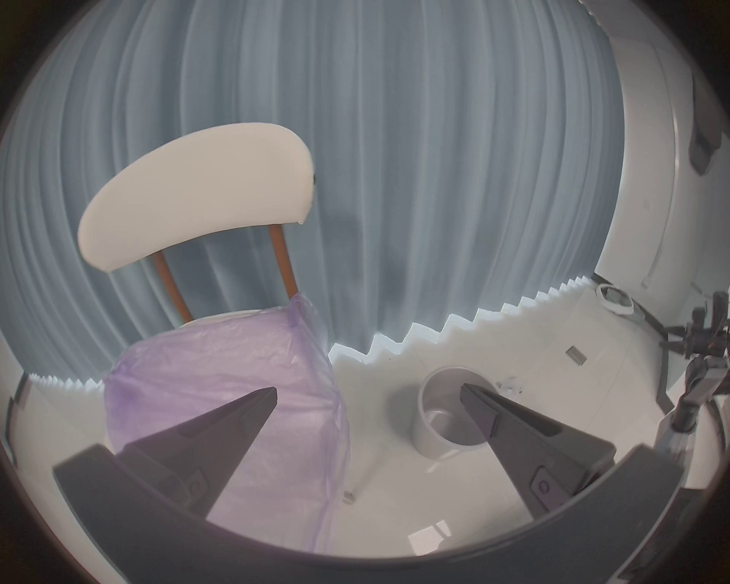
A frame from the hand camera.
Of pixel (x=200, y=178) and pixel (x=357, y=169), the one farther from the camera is pixel (x=357, y=169).
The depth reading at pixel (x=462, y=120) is 0.432 m.
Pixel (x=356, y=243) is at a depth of 0.521 m.
